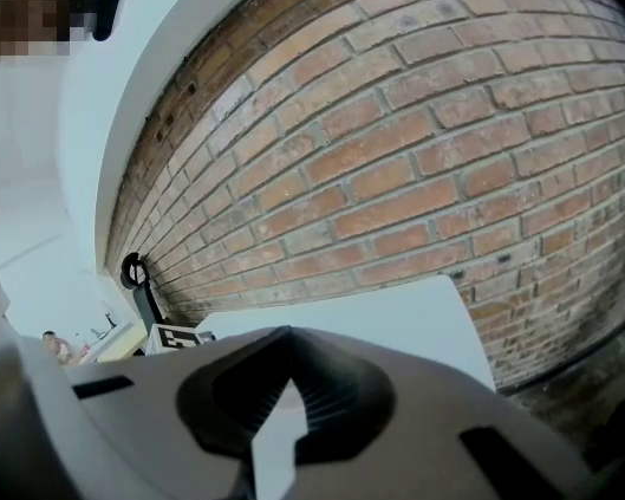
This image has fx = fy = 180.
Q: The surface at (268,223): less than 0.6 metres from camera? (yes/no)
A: Yes
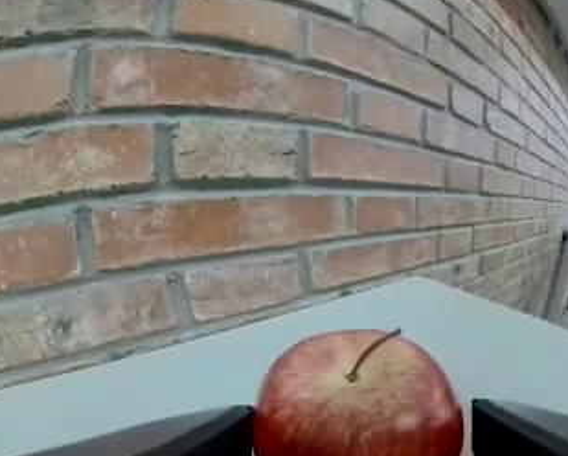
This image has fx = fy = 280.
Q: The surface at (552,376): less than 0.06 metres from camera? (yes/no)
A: No
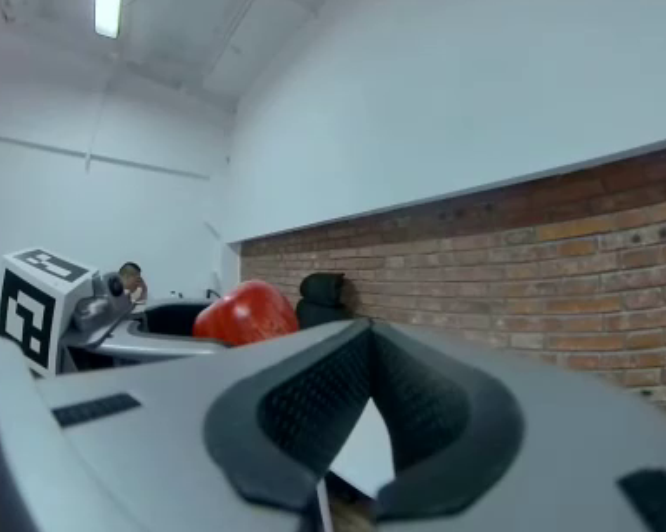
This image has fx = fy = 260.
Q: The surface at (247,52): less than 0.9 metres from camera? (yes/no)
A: No
